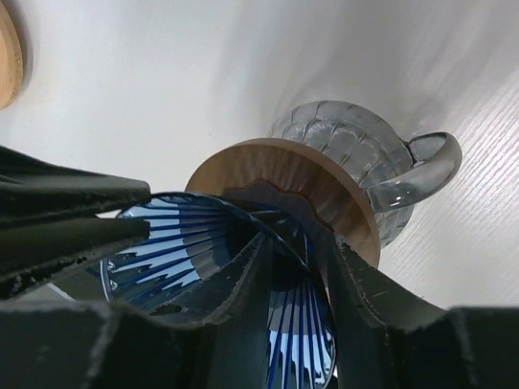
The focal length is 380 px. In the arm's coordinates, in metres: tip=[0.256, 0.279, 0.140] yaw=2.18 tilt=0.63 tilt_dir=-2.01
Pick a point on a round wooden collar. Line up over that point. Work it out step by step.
Round wooden collar: at (279, 167)
Where the gripper would land: (299, 240)
Error right in the picture ≈ -0.012 m
Error up in the picture ≈ 0.027 m
Picture right, in the arm's axes = (cos(yaw), sin(yaw)) = (cos(2.18), sin(2.18)) = (-0.572, 0.820)
Picture up, in the arm's axes = (-sin(yaw), cos(yaw)) = (-0.820, -0.572)
Move = error right * picture right + error up * picture up = -0.012 * (-0.572, 0.820) + 0.027 * (-0.820, -0.572) = (-0.015, -0.025) m
Goal = tip + move = (0.256, 0.279) + (-0.015, -0.025) = (0.241, 0.254) m
Length of the move = sqrt((-0.015)^2 + (-0.025)^2) = 0.029 m
Already lined up (within 0.02 m)? 0.029 >= 0.02, so no
